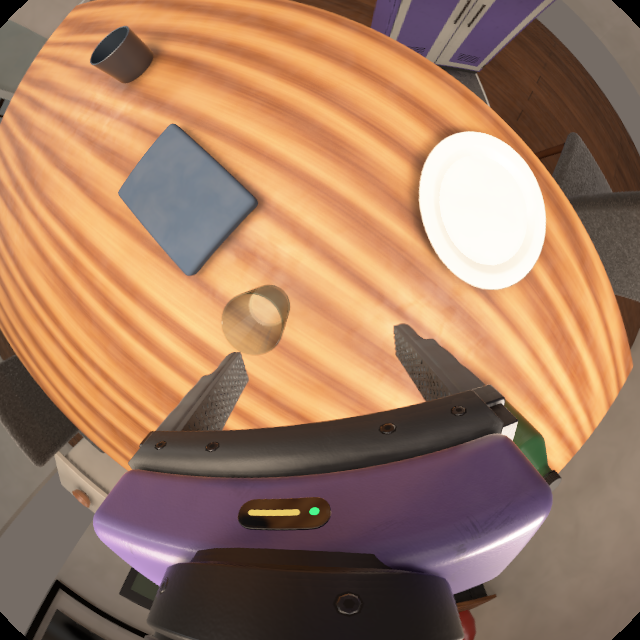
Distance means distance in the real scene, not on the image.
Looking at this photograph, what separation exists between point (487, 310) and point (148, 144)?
1.974 ft

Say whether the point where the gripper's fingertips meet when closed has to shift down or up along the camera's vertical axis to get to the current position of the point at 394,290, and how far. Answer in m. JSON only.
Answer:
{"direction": "up", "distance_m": 0.065}

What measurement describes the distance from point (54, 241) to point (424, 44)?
128.1 cm

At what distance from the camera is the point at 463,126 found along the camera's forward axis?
0.275 meters

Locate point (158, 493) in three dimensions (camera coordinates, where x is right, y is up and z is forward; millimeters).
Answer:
(-41, -44, 46)

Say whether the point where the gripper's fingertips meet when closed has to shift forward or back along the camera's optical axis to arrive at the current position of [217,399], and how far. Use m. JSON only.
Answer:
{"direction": "back", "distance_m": 0.050}

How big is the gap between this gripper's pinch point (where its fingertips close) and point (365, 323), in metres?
0.188

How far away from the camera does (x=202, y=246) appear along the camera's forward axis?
0.306 meters

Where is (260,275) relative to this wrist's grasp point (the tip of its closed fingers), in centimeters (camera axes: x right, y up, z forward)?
(-7.9, 8.5, 16.0)

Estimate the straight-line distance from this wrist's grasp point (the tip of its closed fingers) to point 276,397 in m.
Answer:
0.241

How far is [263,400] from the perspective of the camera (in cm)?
39.6

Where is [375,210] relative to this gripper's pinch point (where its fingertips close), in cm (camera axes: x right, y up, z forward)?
(7.4, 16.9, 13.4)

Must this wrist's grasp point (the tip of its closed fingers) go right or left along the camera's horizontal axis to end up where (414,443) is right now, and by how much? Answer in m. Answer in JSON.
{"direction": "right", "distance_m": 0.024}

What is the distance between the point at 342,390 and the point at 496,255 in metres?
0.316

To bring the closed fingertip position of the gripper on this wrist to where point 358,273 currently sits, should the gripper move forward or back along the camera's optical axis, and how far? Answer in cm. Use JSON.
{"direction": "forward", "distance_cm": 15.7}

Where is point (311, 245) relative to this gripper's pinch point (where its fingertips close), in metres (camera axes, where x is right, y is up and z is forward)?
(-0.010, 0.122, 0.148)

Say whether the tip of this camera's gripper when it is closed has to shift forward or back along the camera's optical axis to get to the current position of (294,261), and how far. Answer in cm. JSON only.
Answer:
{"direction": "forward", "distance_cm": 15.4}

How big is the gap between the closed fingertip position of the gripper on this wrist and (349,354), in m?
0.195

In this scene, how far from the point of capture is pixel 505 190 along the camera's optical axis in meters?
0.295

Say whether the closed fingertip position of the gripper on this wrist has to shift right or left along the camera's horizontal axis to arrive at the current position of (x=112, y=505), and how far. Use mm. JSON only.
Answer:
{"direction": "left", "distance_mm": 52}
